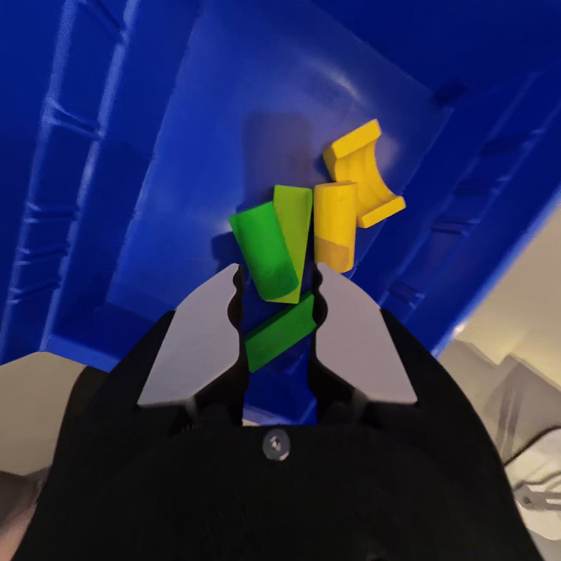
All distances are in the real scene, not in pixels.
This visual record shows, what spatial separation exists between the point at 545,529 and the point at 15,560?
2.274 feet

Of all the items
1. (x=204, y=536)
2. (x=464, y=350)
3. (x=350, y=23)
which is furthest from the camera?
(x=464, y=350)

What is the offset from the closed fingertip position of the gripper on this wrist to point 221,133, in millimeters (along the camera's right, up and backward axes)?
(-42, 100, -25)

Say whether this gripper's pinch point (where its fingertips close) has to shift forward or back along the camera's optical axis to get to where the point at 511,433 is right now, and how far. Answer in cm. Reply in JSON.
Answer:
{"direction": "forward", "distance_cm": 18.1}

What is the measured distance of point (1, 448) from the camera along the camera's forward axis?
9.67 inches

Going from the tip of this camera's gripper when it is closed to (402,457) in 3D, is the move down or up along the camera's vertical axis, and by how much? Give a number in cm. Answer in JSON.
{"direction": "down", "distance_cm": 4.3}

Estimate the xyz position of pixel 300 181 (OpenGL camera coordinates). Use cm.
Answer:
(1.5, 7.7, -18.4)

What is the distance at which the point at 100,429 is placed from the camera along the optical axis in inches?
2.22

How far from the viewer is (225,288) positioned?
10.6 cm

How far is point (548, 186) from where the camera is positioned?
10.1 cm

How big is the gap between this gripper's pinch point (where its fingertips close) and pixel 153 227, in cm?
11.4

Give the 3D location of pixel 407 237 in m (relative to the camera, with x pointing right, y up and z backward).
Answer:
(0.089, 0.030, -0.165)

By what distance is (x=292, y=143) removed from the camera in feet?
0.57

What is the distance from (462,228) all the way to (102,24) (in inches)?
7.77

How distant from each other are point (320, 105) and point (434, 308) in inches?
6.16

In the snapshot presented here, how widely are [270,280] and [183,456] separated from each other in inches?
4.51

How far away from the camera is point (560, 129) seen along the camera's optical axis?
105mm

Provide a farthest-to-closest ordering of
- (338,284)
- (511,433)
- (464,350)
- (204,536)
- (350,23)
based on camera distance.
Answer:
(511,433), (464,350), (350,23), (338,284), (204,536)

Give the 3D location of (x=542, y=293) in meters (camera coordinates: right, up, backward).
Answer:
(0.258, -0.013, -0.232)

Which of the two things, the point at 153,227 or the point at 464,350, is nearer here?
the point at 153,227

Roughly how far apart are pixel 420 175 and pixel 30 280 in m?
0.26

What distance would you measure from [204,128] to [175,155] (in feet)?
0.10

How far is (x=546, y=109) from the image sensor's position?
4.47 inches

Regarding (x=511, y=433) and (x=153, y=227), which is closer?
(x=153, y=227)

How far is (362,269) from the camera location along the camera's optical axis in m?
0.20

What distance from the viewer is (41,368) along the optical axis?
0.22 metres
